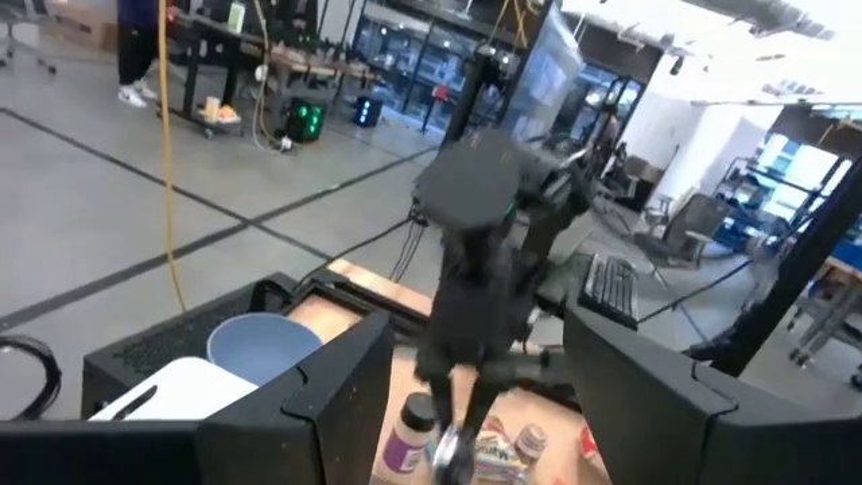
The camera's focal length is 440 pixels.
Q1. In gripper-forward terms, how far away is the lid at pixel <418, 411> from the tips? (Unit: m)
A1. 0.311 meters more.

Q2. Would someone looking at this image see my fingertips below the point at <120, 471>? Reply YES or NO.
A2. NO.

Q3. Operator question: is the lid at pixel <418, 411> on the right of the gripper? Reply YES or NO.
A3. NO

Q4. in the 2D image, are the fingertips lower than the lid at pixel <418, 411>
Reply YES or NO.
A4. NO.

